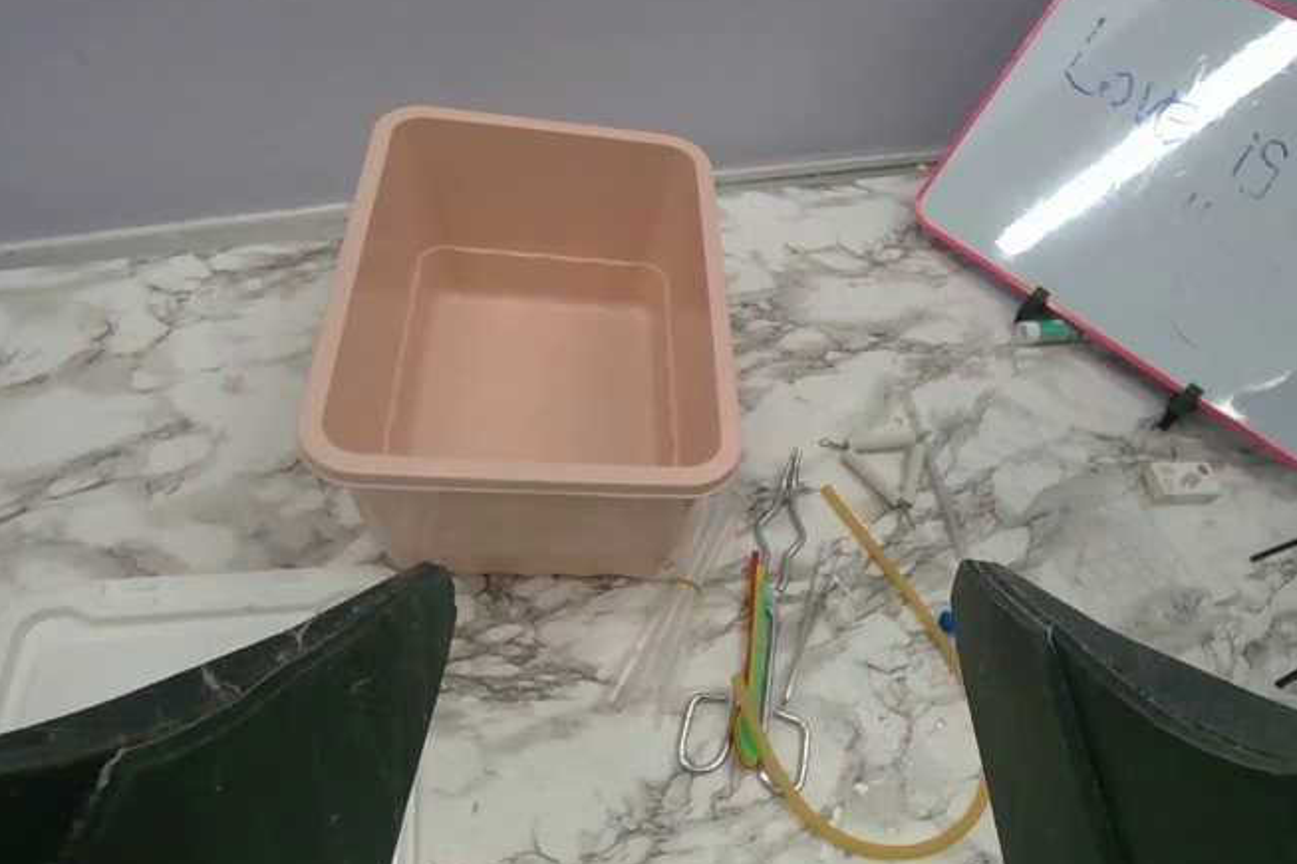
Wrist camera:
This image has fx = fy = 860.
Prompt: Right or left: which direction should I push the amber rubber tube to close its gap with the photo's centre line?
Response: Left.

Prompt: Suppose the amber rubber tube gets bumped leftward in the photo. Does that move it toward the centre?
Response: Yes.

